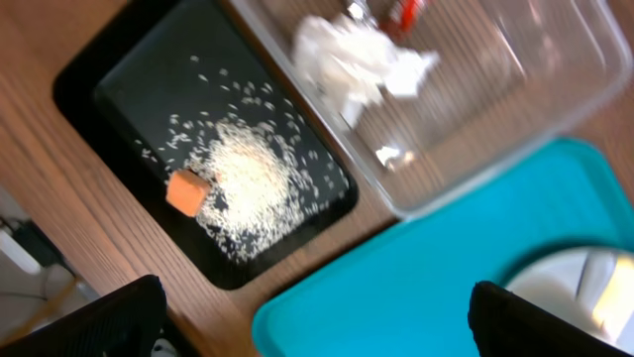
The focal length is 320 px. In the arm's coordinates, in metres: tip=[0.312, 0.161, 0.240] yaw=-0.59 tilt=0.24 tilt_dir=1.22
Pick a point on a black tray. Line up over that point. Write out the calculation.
Black tray: at (131, 83)
Where the gripper would land: (331, 161)
Gap right in the picture ≈ -0.207 m
Gap up in the picture ≈ 0.076 m
Picture right, in the arm's axes = (cos(yaw), sin(yaw)) = (cos(-0.59), sin(-0.59)) = (0.831, -0.556)
Picture up, in the arm's axes = (-sin(yaw), cos(yaw)) = (0.556, 0.831)
Move = gap right · picture right + gap up · picture up = -0.207 · (0.831, -0.556) + 0.076 · (0.556, 0.831) = (-0.130, 0.178) m
New position = tip + move = (0.312, 0.161) + (-0.130, 0.178) = (0.182, 0.339) m
Length of the move = √((-0.130)² + 0.178²) = 0.220 m
Lined up to begin with (within 0.02 m)? 0.220 ≥ 0.02, so no
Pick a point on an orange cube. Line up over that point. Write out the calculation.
Orange cube: at (188, 187)
Where the gripper would land: (331, 161)
Gap right in the picture ≈ -0.144 m
Gap up in the picture ≈ -0.028 m
Picture right, in the arm's axes = (cos(yaw), sin(yaw)) = (cos(-0.59), sin(-0.59)) = (0.831, -0.556)
Picture up, in the arm's axes = (-sin(yaw), cos(yaw)) = (0.556, 0.831)
Move = gap right · picture right + gap up · picture up = -0.144 · (0.831, -0.556) + (-0.028) · (0.556, 0.831) = (-0.135, 0.057) m
New position = tip + move = (0.312, 0.161) + (-0.135, 0.057) = (0.177, 0.218) m
Length of the move = √((-0.135)² + 0.057²) = 0.147 m
Lined up to begin with (within 0.02 m)? 0.147 ≥ 0.02, so no
